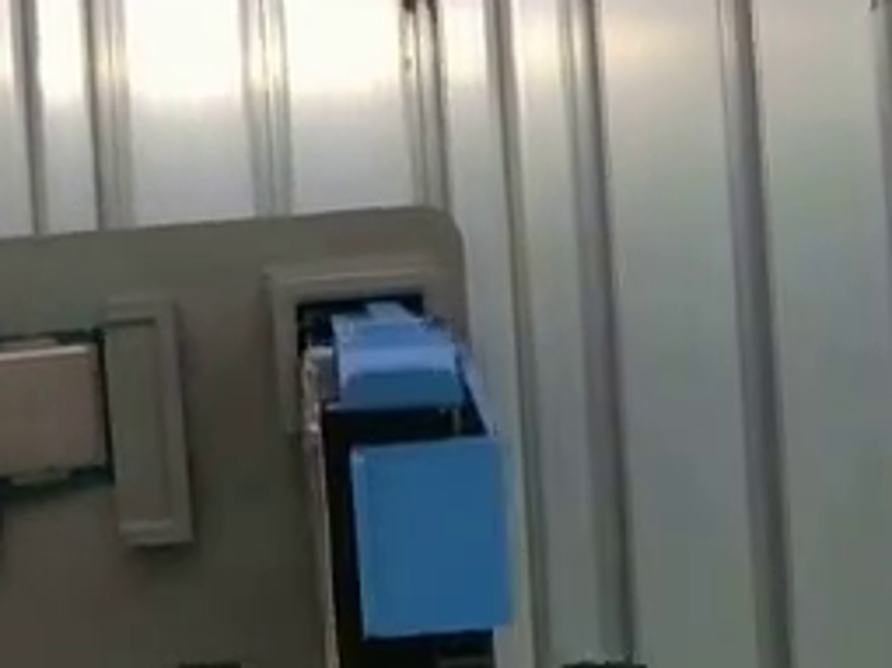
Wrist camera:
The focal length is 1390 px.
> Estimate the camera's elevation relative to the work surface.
around 350 millimeters
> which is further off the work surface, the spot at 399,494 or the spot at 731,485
the spot at 399,494
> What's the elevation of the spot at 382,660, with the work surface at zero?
around 156 millimeters
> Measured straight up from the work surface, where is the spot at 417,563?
around 160 millimeters
